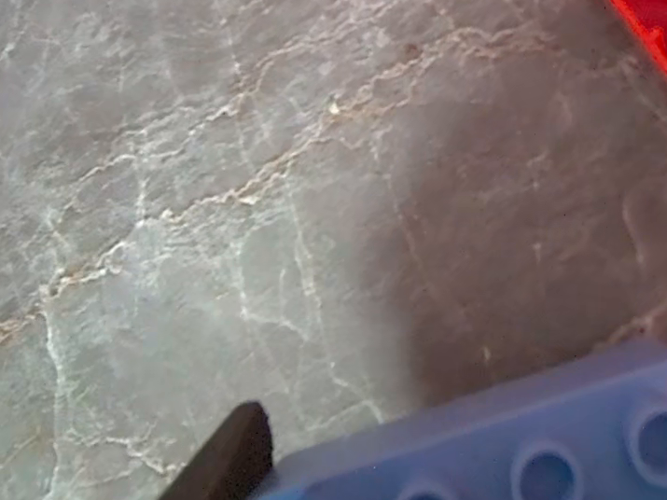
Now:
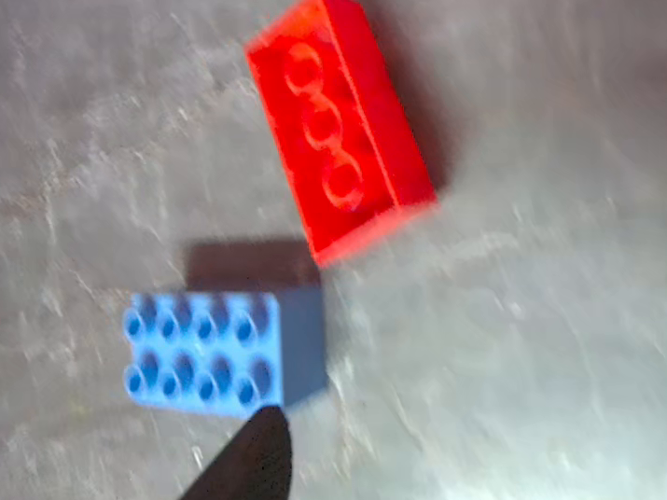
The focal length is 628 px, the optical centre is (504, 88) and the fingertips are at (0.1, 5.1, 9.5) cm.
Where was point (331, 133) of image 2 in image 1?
out of view
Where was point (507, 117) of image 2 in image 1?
out of view
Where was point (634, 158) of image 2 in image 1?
out of view
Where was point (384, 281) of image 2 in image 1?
out of view
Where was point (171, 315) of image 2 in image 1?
[423, 480]
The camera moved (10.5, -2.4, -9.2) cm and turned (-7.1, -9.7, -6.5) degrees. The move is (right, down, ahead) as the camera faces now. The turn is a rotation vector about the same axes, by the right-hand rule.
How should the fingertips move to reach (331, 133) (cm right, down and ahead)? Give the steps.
In image 1: out of view, so can't triangulate
Estimated depth ≈ 17.5 cm
Right of the camera = (x - centre x) * depth / focal length = (331 - 504) * 17.5 / 628 = -4.8 cm
Down from the camera = (y - centre y) * depth / focal length = (133 - 88) * 17.5 / 628 = 1.3 cm
Offset = (right, down, depth) - fingertips = (-4.8, 1.3, 17.5) - (0.1, 5.1, 9.5) = (-4.9, -3.8, 8.0) cm
Between the fingers? no
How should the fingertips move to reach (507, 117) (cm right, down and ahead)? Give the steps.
In image 1: out of view, so can't triangulate
Estimated depth ≈ 17.3 cm
Right of the camera = (x - centre x) * depth / focal length = (507 - 504) * 17.3 / 628 = 0.1 cm
Down from the camera = (y - centre y) * depth / focal length = (117 - 88) * 17.3 / 628 = 0.8 cm
Offset = (right, down, depth) - fingertips = (0.1, 0.8, 17.3) - (0.1, 5.1, 9.5) = (0.0, -4.3, 7.8) cm
Between the fingers? no
